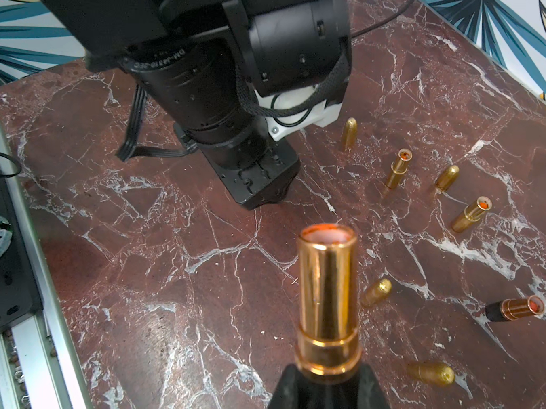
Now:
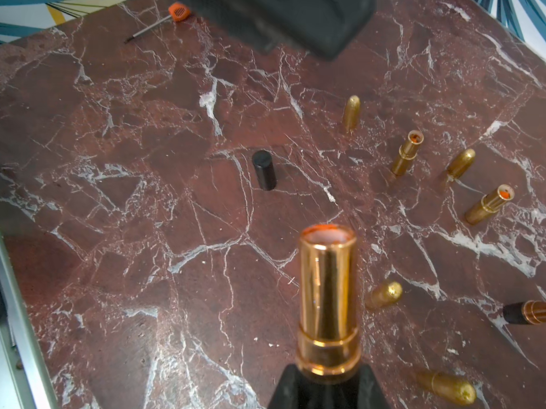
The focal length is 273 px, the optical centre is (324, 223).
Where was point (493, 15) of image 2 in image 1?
[478, 46]
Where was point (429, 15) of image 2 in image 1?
[420, 46]
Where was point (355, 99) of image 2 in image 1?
[352, 120]
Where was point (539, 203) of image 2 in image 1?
[519, 213]
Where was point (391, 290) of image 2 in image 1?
[382, 286]
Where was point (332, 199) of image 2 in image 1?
[331, 209]
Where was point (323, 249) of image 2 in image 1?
moved
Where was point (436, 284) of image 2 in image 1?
[425, 285]
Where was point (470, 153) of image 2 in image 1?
[454, 169]
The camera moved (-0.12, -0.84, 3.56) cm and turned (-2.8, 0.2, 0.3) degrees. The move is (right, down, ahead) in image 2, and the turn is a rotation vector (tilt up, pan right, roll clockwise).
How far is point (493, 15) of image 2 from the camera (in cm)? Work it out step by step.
In image 1: (478, 46)
Lens distortion: small, but non-square pixels can throw off triangulation
Depth ≈ 47.6 cm
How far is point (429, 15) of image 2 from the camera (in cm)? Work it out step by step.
In image 1: (420, 46)
Lens distortion: small, but non-square pixels can throw off triangulation
Depth ≈ 43.8 cm
